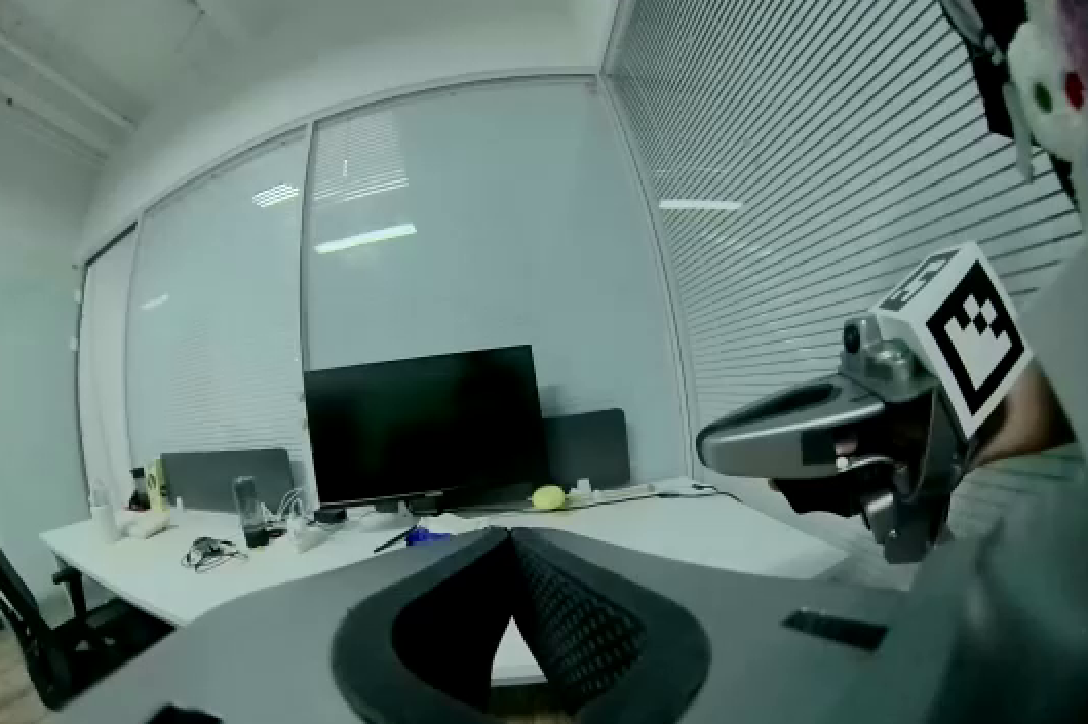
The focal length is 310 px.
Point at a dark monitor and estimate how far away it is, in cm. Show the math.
Pixel: (454, 427)
Edges: (417, 360), (433, 492)
Size in the image = sqrt((433 - 417)^2 + (492 - 360)^2) = 133 px
Physical size ≈ 34.8 cm
Depth = focal length * physical size / size in the image = 310 * 34.8 / 133 = 81.1 cm
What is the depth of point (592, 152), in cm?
101.6
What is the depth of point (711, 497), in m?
0.697
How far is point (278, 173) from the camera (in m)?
1.054
